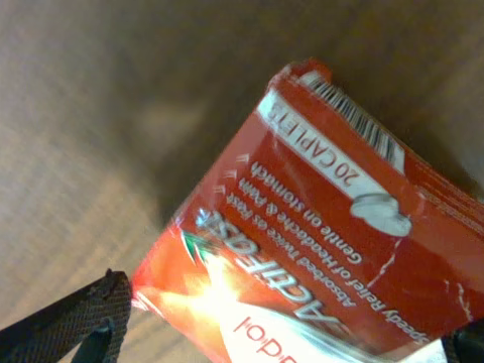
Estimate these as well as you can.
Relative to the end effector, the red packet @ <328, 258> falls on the right.
